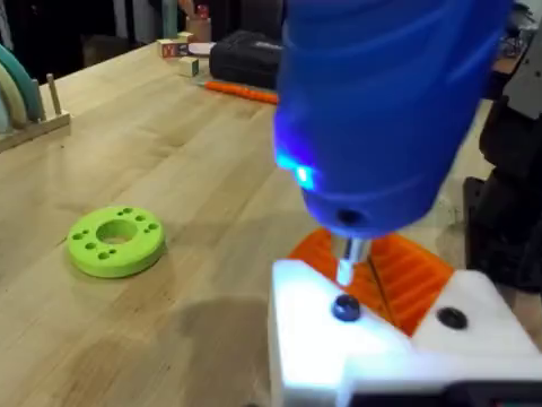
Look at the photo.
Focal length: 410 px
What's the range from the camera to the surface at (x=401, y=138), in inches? It's roughly 3.3 in from the lens.
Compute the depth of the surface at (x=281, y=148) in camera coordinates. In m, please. 0.097 m or so.
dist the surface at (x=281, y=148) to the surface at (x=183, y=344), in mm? The distance is about 266 mm.
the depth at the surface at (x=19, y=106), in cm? Roughly 50.8 cm.
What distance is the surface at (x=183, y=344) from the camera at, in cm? 32.1 cm from the camera.
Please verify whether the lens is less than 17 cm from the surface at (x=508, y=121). No
